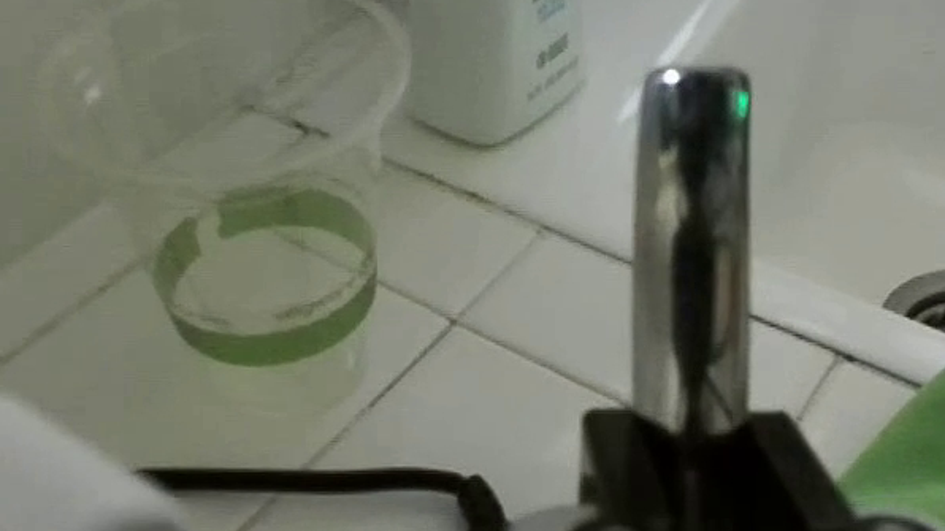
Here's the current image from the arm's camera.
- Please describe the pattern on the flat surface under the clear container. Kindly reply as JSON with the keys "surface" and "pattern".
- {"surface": "white tiles", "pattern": "grid of dark grout lines"}
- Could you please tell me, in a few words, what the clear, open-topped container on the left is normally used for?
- Holding liquids or other contents
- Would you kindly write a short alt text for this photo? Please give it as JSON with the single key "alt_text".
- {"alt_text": "A clear plastic cup with a green band stands on a white tiled counter near a white bottle and a basin, with a shiny metal cylinder in the foreground."}
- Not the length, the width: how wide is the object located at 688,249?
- 0.6 inches.
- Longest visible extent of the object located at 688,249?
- 2.1 inches.
